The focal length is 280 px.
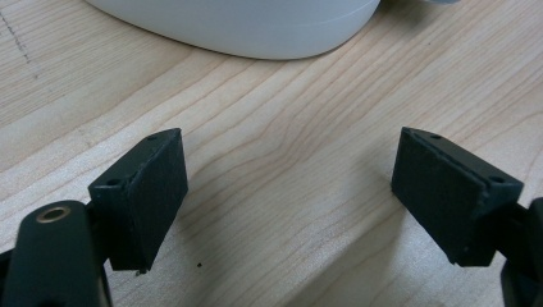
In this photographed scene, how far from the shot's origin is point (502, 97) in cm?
12.1

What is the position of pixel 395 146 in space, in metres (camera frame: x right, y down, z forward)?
(0.049, -0.003, 0.111)

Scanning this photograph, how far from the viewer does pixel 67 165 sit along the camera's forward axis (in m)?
0.106

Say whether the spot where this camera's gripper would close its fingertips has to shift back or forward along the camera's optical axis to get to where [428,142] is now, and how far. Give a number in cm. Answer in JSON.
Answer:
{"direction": "back", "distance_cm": 3.4}

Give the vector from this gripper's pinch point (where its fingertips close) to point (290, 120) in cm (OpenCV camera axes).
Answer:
(-0.2, -1.6, 0.4)

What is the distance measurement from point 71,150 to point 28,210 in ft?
0.083

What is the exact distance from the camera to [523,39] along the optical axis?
0.446ft

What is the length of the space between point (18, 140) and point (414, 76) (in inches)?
6.69

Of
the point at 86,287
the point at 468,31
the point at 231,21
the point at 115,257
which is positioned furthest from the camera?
the point at 468,31

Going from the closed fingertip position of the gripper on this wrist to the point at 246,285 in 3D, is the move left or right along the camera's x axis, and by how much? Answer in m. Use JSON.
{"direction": "left", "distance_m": 0.018}

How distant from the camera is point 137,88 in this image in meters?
0.122

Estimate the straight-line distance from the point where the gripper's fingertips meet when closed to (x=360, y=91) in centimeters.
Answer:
4.3

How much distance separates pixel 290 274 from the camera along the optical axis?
91 mm

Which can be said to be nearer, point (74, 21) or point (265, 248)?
point (265, 248)

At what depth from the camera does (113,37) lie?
13.4 centimetres

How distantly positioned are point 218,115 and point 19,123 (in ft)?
0.268

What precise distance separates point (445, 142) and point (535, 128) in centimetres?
7.1

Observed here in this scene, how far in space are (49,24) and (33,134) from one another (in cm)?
6.3

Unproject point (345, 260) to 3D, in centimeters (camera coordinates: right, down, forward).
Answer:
(2.5, 3.6, 9.3)

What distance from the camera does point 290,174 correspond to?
10.6 centimetres

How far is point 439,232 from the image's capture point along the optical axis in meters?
0.074

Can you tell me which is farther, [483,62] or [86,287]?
[483,62]

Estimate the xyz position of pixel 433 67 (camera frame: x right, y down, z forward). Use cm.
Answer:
(7.5, -4.0, 12.8)

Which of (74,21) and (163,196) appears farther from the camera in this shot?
(74,21)

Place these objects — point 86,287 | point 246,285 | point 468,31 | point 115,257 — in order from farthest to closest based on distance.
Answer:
1. point 468,31
2. point 246,285
3. point 115,257
4. point 86,287

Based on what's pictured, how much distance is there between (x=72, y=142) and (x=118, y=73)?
0.037 meters

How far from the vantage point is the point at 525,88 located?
0.405 feet
